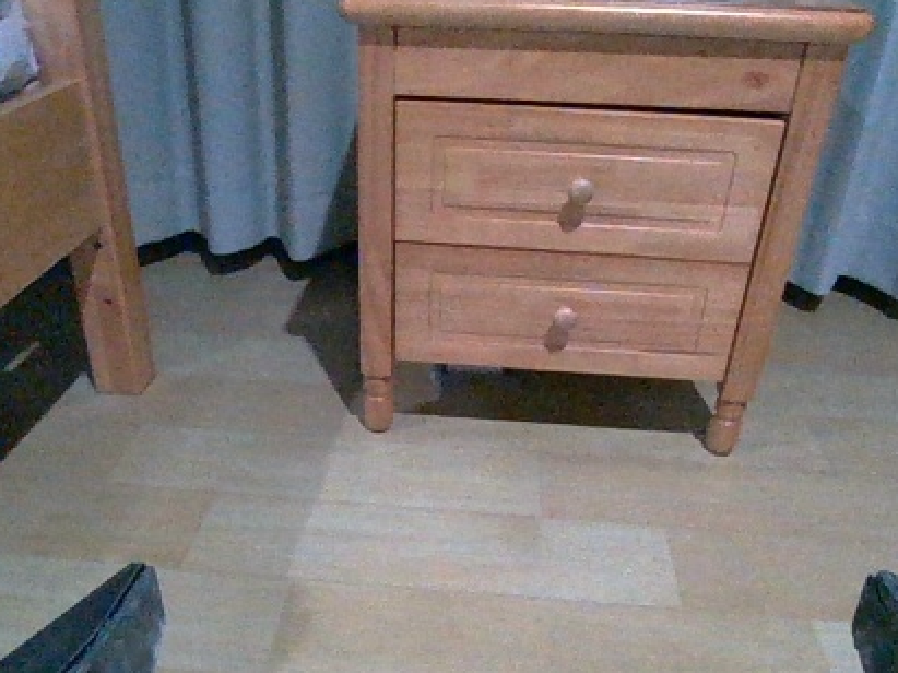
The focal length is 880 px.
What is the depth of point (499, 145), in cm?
82.3
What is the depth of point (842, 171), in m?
1.190
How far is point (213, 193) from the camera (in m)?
1.245
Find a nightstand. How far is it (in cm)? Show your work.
Location: (591, 138)
Edge pixels: (359, 187), (799, 218)
Span in pixels = √((799 − 359)² + (218 − 187)²) = 441 px
True span ≈ 42.4 cm
Depth = focal length × true span ÷ span in pixels = 880 × 42.4 ÷ 441 = 84.6 cm
